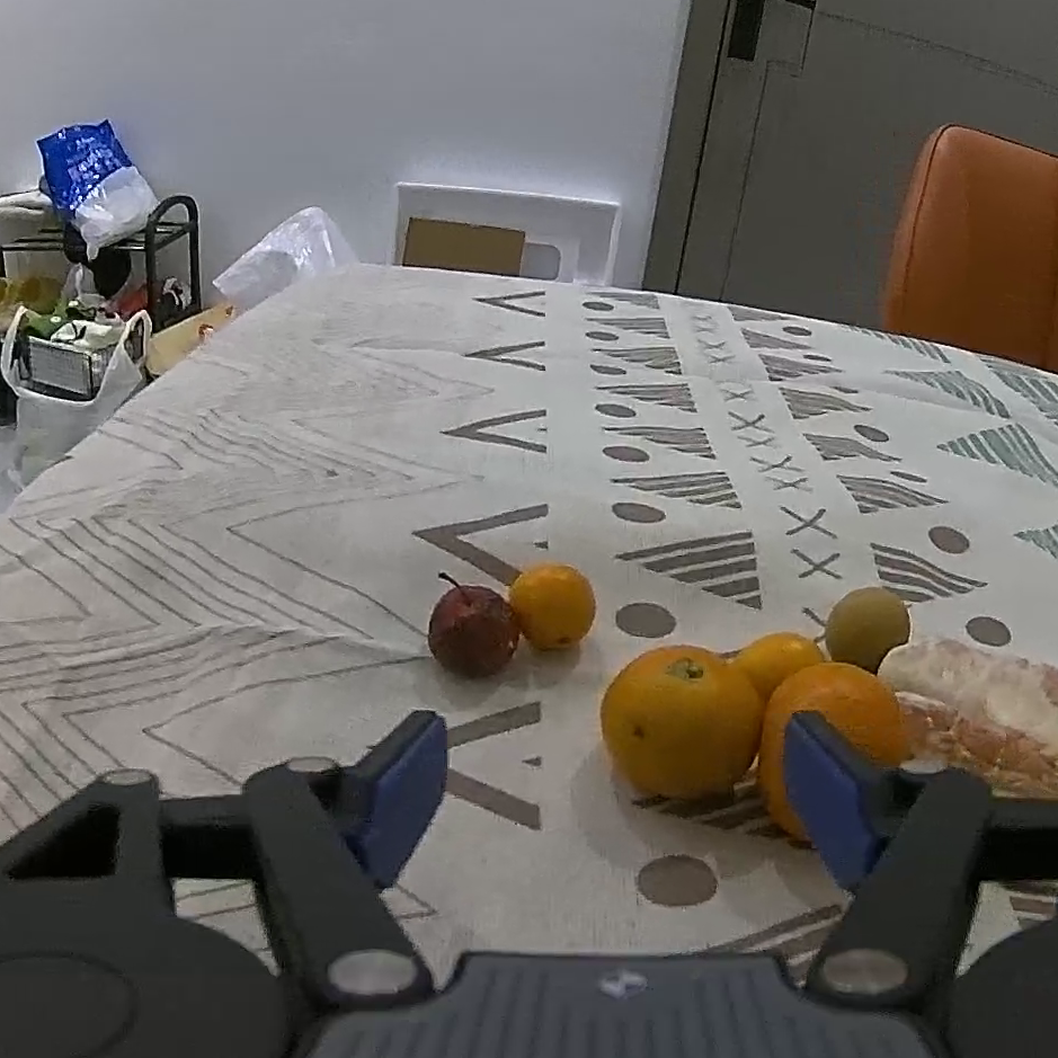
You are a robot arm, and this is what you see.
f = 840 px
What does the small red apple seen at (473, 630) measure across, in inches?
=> 1.0 inches.
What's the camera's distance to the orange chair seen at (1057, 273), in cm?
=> 77.8 centimetres.
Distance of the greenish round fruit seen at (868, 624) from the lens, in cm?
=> 24.6 centimetres.
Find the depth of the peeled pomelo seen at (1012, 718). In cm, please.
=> 21.6 centimetres.
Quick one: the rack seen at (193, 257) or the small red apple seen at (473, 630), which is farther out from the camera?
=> The rack.
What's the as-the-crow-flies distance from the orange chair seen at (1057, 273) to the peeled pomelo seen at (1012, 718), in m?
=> 0.739 metres.
